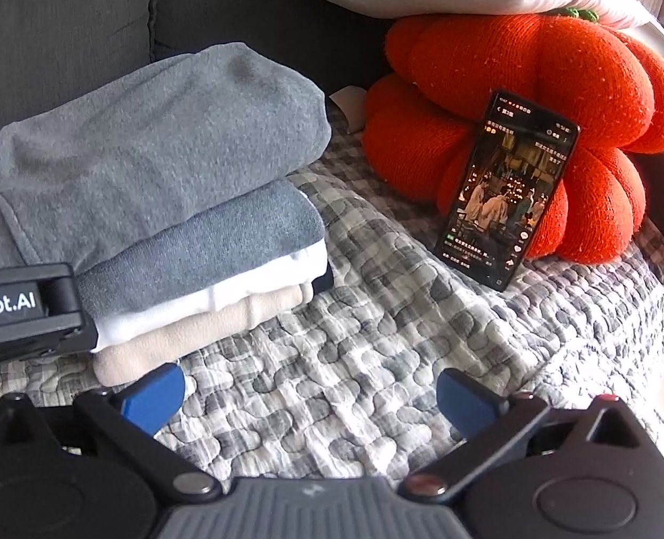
Which is farther from the spot the photo was taken from, the orange cushion at 548,75 or the spot at pixel 340,133? The spot at pixel 340,133.
In this picture, how far from the camera is the spot at pixel 257,289? Approximately 24.2cm.
What's the 3D distance the orange cushion at 548,75 to the phone at 508,192? Approximately 10.6cm.
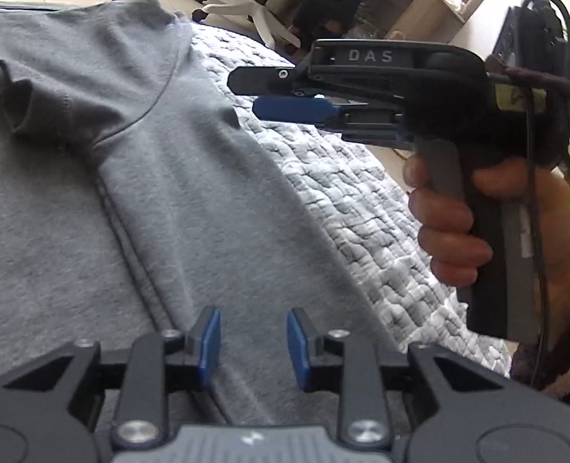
Which is farther from the spot the photo was taken from, the spot at pixel 140,177 or the grey-and-white quilt at 340,182? The grey-and-white quilt at 340,182.
In this picture, how far from the camera is the spot at pixel 87,143? Approximately 16.4cm.
What's the 3D distance the grey-and-white quilt at 340,182 to the spot at pixel 498,230? Approximately 14.7cm.
